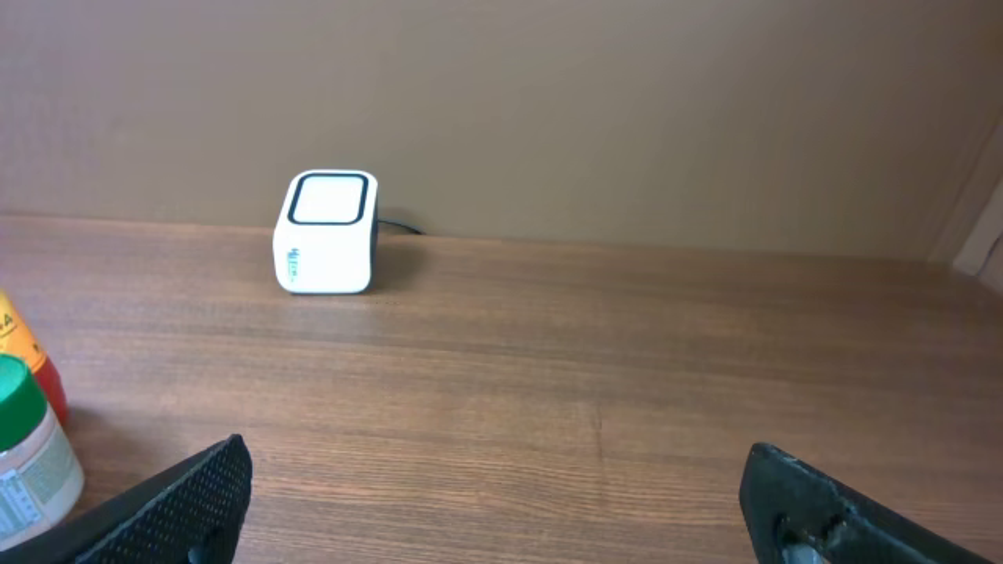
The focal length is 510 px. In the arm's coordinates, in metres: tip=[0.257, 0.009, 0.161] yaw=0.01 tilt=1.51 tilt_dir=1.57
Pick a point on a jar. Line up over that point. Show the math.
Jar: at (39, 467)
Where the gripper would land: below the image
Gap right in the image ≈ -0.209 m
Gap up in the image ≈ 0.099 m
Image right, in the arm's axes = (cos(yaw), sin(yaw)) = (cos(0.01), sin(0.01)) = (1.000, 0.010)
Image up, in the arm's axes = (-sin(yaw), cos(yaw)) = (-0.010, 1.000)
Move = gap right × image right + gap up × image up = -0.209 × (1.000, 0.010) + 0.099 × (-0.010, 1.000) = (-0.210, 0.097) m
New position = tip + move = (0.257, 0.009) + (-0.210, 0.097) = (0.047, 0.106) m
Distance to move = √((-0.210)² + 0.097²) = 0.231 m
Lined up before moving (within 0.02 m)? 0.231 ≥ 0.02, so no
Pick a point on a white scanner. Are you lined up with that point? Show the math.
White scanner: at (325, 227)
Where the gripper would land: below the image
Gap right in the image ≈ -0.157 m
Gap up in the image ≈ 0.378 m
Image right, in the arm's axes = (cos(yaw), sin(yaw)) = (cos(0.01), sin(0.01)) = (1.000, 0.010)
Image up, in the arm's axes = (-sin(yaw), cos(yaw)) = (-0.010, 1.000)
Move = gap right × image right + gap up × image up = -0.157 × (1.000, 0.010) + 0.378 × (-0.010, 1.000) = (-0.161, 0.376) m
New position = tip + move = (0.257, 0.009) + (-0.161, 0.376) = (0.096, 0.385) m
Distance to move = √((-0.161)² + 0.376²) = 0.409 m
Lined up (within 0.02 m)? 0.409 ≥ 0.02, so no
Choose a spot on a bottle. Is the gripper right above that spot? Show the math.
Bottle: at (25, 345)
Where the gripper would land: below the image
Gap right in the image ≈ -0.269 m
Gap up in the image ≈ 0.172 m
Image right, in the arm's axes = (cos(yaw), sin(yaw)) = (cos(0.01), sin(0.01)) = (1.000, 0.010)
Image up, in the arm's axes = (-sin(yaw), cos(yaw)) = (-0.010, 1.000)
Move = gap right × image right + gap up × image up = -0.269 × (1.000, 0.010) + 0.172 × (-0.010, 1.000) = (-0.271, 0.169) m
New position = tip + move = (0.257, 0.009) + (-0.271, 0.169) = (-0.014, 0.178) m
Distance to move = √((-0.271)² + 0.169²) = 0.319 m
Lined up (within 0.02 m)? 0.319 ≥ 0.02, so no
